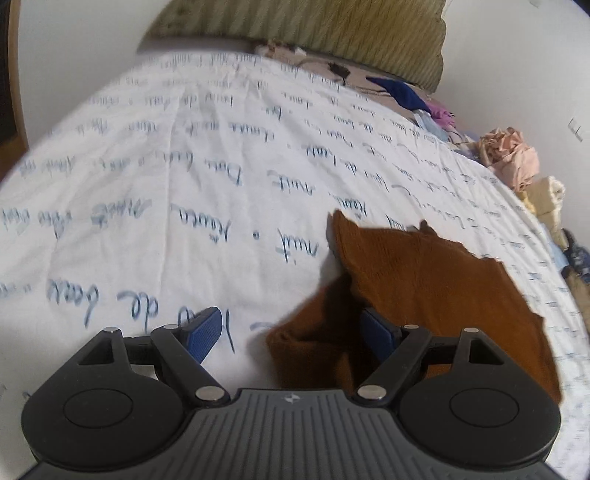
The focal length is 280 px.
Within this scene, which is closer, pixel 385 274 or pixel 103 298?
pixel 103 298

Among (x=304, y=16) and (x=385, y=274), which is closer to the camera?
(x=385, y=274)

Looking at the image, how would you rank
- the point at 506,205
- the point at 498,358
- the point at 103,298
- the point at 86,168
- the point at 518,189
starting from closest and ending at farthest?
the point at 498,358 → the point at 103,298 → the point at 86,168 → the point at 506,205 → the point at 518,189

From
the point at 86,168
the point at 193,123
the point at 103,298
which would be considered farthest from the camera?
the point at 193,123

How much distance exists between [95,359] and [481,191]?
640 millimetres

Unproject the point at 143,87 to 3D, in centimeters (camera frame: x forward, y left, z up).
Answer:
(29.4, 20.1, 21.1)

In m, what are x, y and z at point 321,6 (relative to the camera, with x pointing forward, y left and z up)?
(0.770, -0.116, 0.912)

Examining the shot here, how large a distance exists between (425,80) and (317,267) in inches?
82.51

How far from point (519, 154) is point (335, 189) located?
1108 millimetres

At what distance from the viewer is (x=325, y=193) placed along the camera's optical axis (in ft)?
0.843

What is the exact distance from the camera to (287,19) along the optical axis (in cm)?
76.7

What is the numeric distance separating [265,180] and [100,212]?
0.137 m

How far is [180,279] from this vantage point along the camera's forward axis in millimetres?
152

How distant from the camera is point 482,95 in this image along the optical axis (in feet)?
5.192

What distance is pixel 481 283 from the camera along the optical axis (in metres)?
0.286

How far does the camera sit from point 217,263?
16.9cm

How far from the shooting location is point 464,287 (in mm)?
264

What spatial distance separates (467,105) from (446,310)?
230.2 cm

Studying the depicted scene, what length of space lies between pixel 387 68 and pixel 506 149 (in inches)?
32.01

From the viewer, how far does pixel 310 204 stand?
0.238m

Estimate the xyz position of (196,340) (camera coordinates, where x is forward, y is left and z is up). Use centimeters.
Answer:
(10.5, 3.9, -4.0)

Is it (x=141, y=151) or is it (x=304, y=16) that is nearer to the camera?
(x=141, y=151)

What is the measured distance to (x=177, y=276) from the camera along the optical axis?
15.2cm
